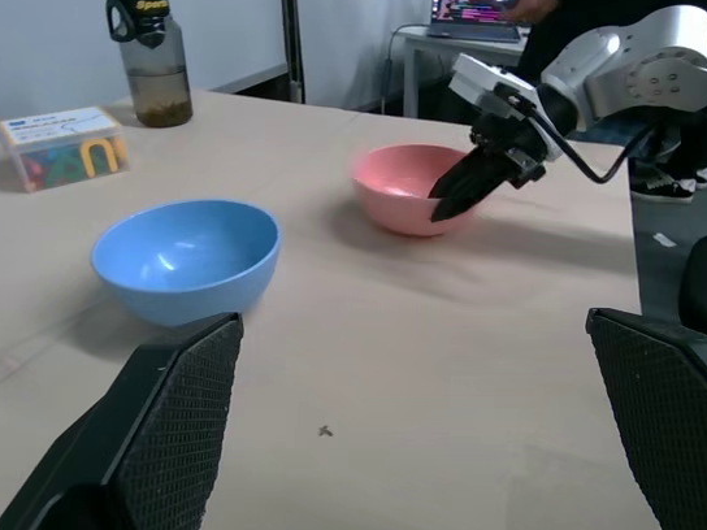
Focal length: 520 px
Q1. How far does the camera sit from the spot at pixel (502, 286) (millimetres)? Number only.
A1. 412

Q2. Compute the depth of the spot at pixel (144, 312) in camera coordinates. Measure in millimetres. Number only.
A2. 343

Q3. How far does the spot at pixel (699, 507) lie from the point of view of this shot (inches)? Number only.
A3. 2.6

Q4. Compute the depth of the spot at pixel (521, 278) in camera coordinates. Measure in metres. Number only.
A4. 0.420

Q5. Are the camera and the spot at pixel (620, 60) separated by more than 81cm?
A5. No.

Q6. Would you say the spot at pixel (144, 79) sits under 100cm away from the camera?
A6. Yes.

